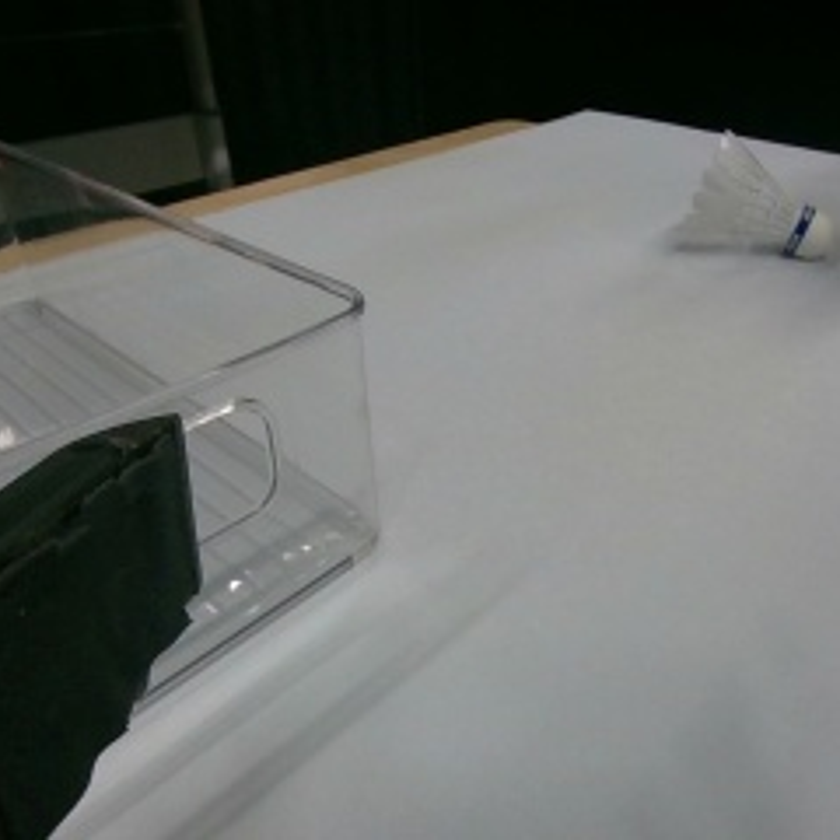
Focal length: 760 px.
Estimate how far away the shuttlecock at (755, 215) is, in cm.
40.9
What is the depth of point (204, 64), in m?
1.559
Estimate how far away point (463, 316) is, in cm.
35.6
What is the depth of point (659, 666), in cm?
19.0
